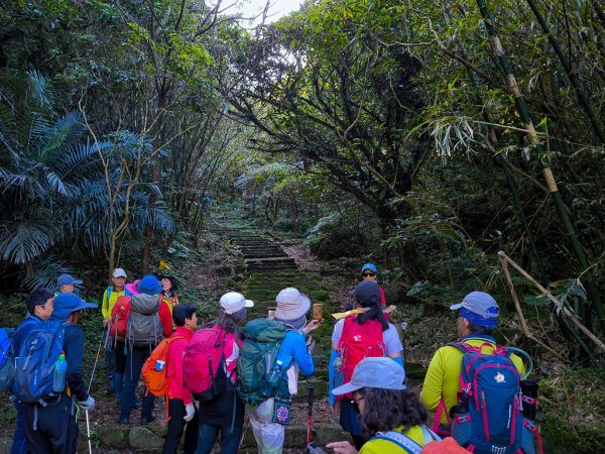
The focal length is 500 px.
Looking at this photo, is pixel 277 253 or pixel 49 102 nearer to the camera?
pixel 49 102

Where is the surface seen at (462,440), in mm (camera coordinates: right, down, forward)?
(820, 1094, 2541)

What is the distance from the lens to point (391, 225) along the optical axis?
10133 millimetres

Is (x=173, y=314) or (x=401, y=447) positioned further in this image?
(x=173, y=314)

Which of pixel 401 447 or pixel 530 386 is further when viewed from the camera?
pixel 530 386

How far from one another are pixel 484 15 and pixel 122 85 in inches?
287

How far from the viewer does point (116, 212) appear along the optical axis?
9320 millimetres

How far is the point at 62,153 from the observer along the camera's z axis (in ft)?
29.9

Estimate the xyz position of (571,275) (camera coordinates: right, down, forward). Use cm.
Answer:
(319, 58, 588)

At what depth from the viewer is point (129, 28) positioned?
1000cm

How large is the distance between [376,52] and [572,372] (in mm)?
6720

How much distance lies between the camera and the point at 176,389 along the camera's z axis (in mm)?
3928

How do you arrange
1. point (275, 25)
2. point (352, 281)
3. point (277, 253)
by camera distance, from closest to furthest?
1. point (275, 25)
2. point (352, 281)
3. point (277, 253)

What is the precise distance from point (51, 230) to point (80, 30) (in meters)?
4.45

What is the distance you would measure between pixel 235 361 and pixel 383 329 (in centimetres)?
116

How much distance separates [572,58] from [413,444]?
4.39 meters

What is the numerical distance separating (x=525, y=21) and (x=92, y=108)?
9084 millimetres

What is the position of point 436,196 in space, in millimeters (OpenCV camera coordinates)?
(1992, -458, 7387)

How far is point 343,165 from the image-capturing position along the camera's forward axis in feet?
37.5

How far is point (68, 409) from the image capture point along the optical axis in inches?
140

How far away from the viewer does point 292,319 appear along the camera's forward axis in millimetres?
3736

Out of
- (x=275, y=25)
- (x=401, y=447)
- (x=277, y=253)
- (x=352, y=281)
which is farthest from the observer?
(x=277, y=253)

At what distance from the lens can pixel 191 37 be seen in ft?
32.0
